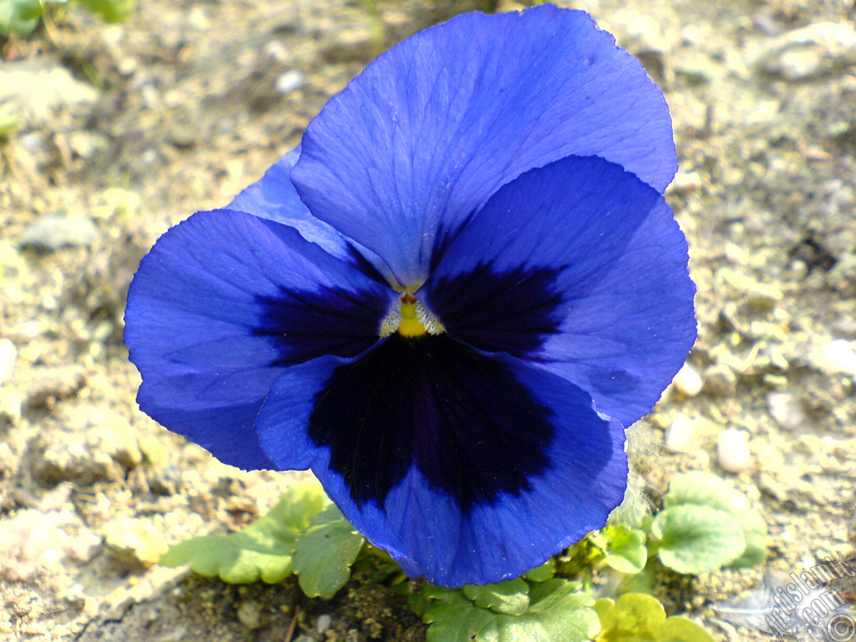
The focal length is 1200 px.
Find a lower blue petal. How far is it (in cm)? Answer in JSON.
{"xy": [450, 455], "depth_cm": 14.1}
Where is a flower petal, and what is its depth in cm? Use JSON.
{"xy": [476, 128], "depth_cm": 13.2}
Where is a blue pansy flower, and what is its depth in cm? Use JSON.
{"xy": [437, 296], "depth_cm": 14.2}
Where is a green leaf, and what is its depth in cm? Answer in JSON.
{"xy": [254, 543], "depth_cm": 18.1}
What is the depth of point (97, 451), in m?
0.210
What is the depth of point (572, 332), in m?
0.136
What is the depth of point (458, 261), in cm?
13.7
